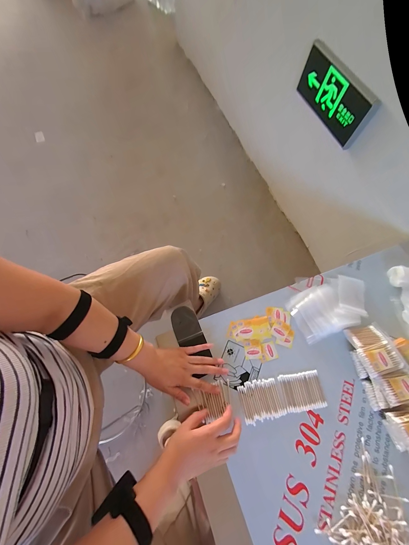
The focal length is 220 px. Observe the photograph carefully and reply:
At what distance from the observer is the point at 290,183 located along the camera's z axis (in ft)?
3.877

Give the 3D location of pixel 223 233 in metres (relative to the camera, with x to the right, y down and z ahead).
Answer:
(0.109, -0.219, 1.256)

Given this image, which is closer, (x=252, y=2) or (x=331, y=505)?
(x=331, y=505)

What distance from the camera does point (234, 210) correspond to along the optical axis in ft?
4.124

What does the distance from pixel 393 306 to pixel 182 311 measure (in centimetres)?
53.0

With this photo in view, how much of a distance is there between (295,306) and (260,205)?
81.5 cm

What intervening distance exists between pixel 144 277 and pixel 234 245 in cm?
81.2

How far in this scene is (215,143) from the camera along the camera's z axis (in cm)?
134.3

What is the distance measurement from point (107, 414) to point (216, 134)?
1.535m

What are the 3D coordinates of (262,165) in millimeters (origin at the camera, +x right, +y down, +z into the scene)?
(334, -617, 1292)

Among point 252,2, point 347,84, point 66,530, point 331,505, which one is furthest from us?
point 252,2

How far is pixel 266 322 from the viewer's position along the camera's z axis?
1.789 ft

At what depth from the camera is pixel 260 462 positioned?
18.33 inches

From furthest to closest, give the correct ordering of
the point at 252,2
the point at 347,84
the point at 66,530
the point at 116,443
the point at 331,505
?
the point at 252,2
the point at 116,443
the point at 347,84
the point at 331,505
the point at 66,530

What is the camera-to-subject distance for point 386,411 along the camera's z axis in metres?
0.445

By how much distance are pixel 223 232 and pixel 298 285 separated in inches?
28.78

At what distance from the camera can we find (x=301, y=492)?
42.4 cm

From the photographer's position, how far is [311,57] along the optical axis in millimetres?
705

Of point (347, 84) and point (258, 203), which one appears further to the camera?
point (258, 203)

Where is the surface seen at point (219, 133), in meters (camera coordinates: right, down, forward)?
(0.092, -0.848, 1.364)

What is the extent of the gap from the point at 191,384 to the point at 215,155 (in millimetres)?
1245

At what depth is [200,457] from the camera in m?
0.376

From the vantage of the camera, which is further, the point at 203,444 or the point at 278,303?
the point at 278,303
